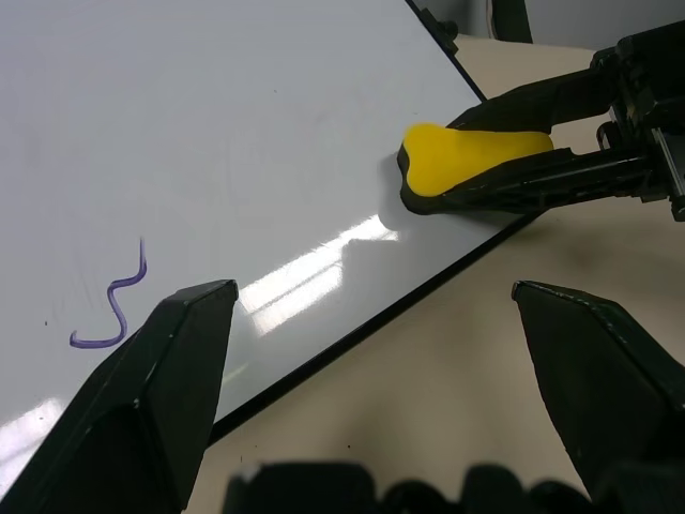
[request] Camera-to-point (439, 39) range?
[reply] 25.0 cm
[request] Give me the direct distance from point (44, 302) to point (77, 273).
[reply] 1.3 cm
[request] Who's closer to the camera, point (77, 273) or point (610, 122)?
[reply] point (77, 273)
